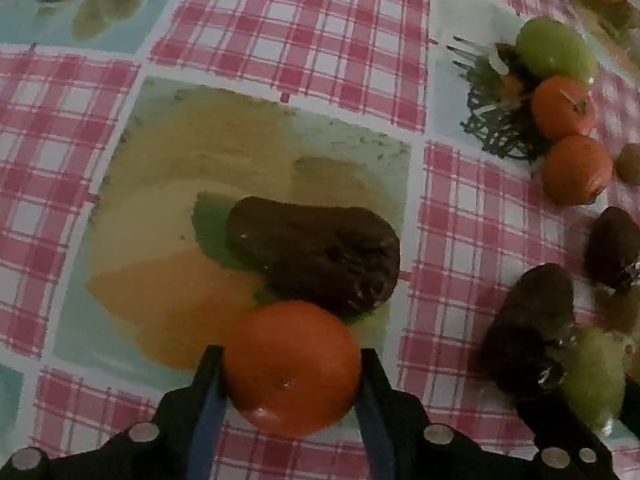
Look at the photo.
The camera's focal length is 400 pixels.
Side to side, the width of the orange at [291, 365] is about 1.5in.
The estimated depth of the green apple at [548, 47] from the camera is 6.1in.
